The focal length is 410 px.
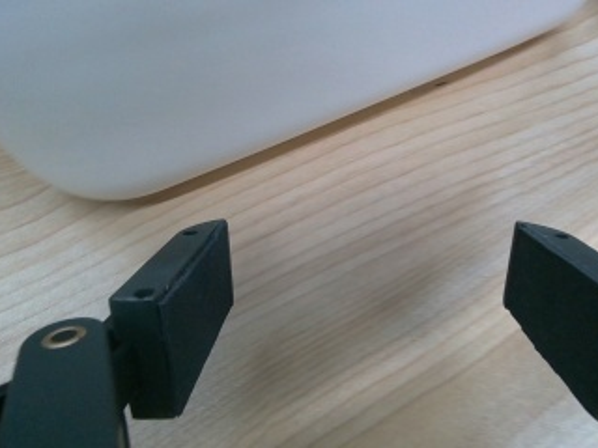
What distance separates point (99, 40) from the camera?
92 mm

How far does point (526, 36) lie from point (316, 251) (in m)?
0.13

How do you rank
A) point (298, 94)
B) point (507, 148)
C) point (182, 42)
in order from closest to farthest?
point (182, 42), point (298, 94), point (507, 148)

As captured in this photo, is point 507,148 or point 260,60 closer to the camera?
point 260,60

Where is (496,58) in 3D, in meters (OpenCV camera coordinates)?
(0.090, -0.075, 0.177)

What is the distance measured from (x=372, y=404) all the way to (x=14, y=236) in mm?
125

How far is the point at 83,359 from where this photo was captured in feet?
0.20

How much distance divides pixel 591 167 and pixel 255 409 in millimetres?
146

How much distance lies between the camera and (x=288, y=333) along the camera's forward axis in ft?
0.39

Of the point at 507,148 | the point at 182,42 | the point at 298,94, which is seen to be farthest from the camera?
the point at 507,148

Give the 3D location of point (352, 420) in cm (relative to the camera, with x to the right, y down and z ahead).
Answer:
(1.4, 5.2, 10.6)

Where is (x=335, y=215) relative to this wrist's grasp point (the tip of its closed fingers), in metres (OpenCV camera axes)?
(-0.006, -0.009, 0.027)

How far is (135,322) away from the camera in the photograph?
67 millimetres

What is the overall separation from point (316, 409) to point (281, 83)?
9.3 centimetres

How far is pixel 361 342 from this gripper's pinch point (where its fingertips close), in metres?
0.03

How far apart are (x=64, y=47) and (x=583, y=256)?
0.382 ft

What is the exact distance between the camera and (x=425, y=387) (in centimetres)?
10.9

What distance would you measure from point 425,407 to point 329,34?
4.18 inches

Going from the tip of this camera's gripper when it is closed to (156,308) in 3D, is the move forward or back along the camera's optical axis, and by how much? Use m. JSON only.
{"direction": "back", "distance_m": 0.045}

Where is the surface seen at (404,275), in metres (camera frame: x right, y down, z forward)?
(0.034, 0.016, 0.126)

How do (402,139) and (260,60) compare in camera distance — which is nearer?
(260,60)

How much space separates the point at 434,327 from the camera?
0.12 metres

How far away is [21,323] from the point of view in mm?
123

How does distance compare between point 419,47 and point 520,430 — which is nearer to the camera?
point 520,430

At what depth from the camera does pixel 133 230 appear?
0.453 feet

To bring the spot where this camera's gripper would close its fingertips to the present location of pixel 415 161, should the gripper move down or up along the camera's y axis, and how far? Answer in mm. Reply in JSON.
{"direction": "up", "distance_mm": 30}

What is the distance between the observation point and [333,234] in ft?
0.44
